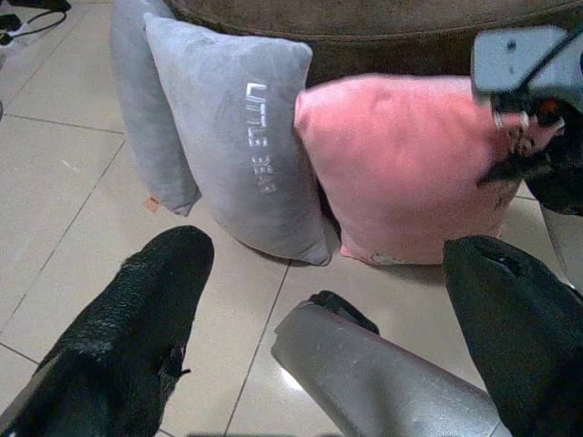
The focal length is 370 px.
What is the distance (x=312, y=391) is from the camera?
24.9 centimetres

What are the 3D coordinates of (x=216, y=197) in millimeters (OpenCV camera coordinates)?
(-121, -31, 575)

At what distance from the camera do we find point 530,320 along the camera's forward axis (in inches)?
2.65

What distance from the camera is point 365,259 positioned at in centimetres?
66.2

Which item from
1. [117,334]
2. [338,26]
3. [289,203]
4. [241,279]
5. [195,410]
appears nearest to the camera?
[117,334]

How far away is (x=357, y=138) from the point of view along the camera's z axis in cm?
38.1

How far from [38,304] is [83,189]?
292mm

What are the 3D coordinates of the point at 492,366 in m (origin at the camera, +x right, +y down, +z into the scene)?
(0.043, 0.032, 0.080)

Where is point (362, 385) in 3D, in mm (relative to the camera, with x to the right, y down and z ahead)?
(40, 99, 217)

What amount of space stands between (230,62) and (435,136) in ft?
0.773

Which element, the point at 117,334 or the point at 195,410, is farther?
the point at 195,410

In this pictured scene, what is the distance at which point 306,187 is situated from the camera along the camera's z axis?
0.527 metres

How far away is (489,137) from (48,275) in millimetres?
921

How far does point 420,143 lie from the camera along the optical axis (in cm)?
37.1

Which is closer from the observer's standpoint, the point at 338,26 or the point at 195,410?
the point at 338,26

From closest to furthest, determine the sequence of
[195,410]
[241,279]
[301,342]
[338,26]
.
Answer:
1. [301,342]
2. [338,26]
3. [195,410]
4. [241,279]

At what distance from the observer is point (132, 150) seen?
73.9cm

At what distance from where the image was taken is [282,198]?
529 millimetres

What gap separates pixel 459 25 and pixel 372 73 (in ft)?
0.354

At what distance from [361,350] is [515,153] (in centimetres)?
24.1

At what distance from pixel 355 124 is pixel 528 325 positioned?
32.7 centimetres

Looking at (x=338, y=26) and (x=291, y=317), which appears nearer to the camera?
(x=291, y=317)

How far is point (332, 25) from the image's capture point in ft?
1.398
